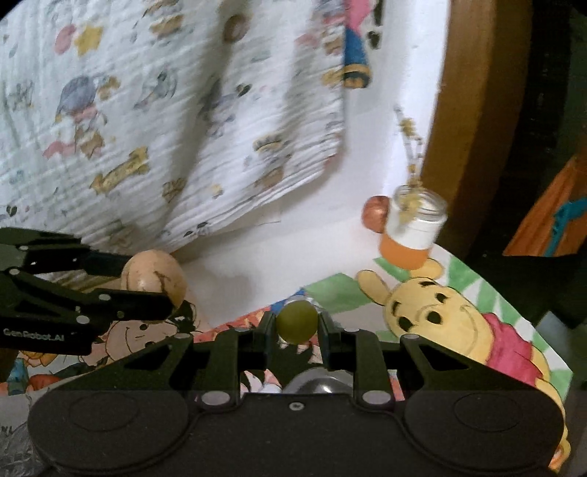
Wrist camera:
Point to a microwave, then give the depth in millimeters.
The camera can't see the microwave from here.
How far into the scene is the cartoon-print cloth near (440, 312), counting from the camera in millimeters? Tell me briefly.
Roughly 327mm.
